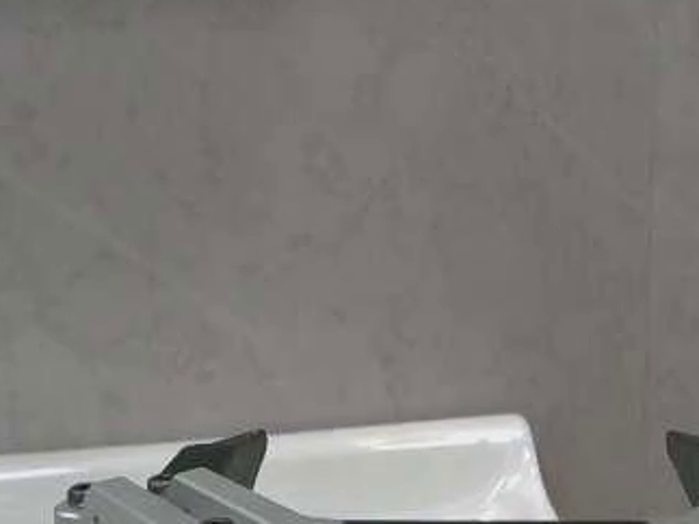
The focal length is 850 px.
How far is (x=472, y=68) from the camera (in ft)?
1.464

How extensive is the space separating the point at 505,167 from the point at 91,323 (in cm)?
23.8

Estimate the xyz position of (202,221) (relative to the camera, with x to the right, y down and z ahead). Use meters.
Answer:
(-0.077, -0.021, 0.453)

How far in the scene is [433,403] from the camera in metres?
0.487

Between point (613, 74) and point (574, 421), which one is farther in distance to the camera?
point (574, 421)

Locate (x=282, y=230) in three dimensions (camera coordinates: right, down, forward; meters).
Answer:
(-0.035, -0.017, 0.458)

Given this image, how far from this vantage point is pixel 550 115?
455 millimetres

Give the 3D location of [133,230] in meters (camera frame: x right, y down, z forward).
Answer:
(-0.112, -0.016, 0.451)

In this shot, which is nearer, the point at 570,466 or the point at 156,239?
the point at 156,239

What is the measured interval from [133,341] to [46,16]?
0.171m

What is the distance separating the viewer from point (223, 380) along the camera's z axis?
47.4 cm

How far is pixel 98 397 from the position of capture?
470 mm

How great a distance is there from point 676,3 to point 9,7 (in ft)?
1.135

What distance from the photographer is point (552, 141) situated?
1.504 ft

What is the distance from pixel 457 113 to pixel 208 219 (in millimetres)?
144

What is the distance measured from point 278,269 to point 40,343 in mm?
131

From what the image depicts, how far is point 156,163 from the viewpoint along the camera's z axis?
1.459 ft

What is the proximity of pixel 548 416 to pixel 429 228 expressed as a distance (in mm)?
137

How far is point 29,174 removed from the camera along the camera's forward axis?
0.441m

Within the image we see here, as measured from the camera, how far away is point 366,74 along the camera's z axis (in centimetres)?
44.3
